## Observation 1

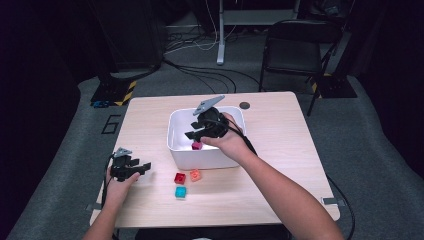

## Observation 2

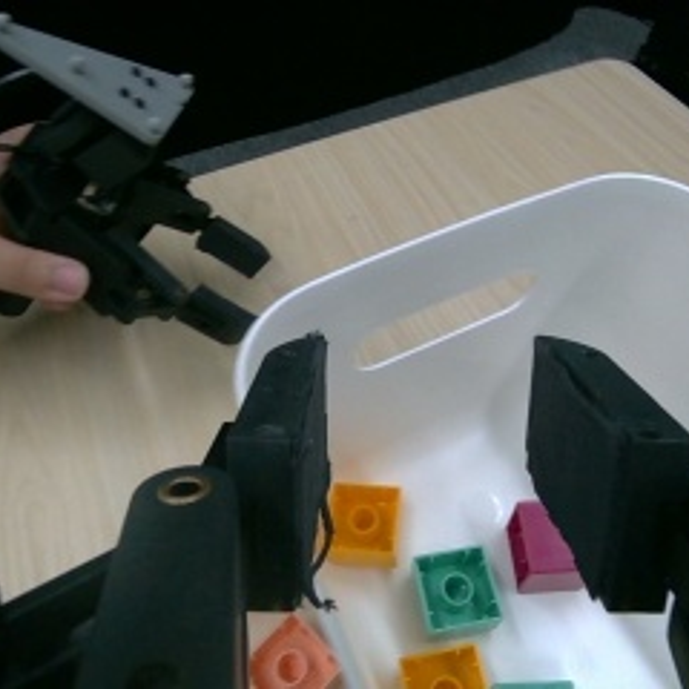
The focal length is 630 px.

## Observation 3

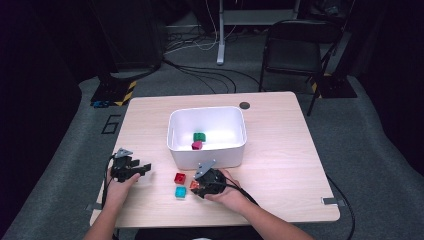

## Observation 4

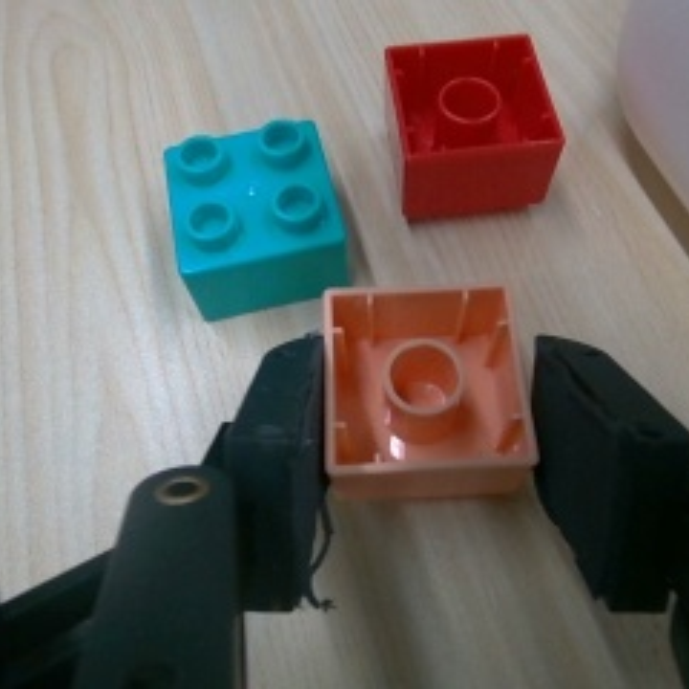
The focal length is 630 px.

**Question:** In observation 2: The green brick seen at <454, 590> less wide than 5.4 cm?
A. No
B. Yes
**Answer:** B

